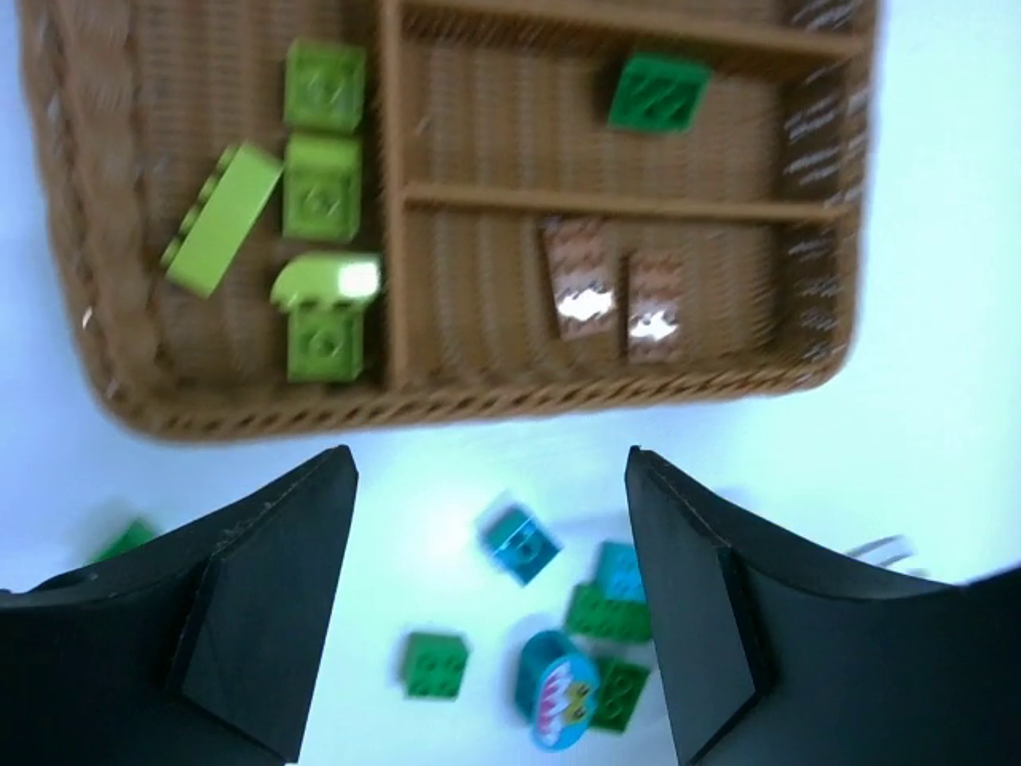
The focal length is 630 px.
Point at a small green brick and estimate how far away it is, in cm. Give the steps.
Position in the image: (434, 666)
Endpoints: (431, 698), (437, 633)
Size in the image = √((437 - 431)² + (698 - 633)²) = 65 px
Actual size ≈ 3.6 cm
Depth = focal length × actual size / size in the image = 630 × 3.6 / 65 = 34.9 cm
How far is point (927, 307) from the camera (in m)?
0.469
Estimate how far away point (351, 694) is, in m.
0.360
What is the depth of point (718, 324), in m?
0.401
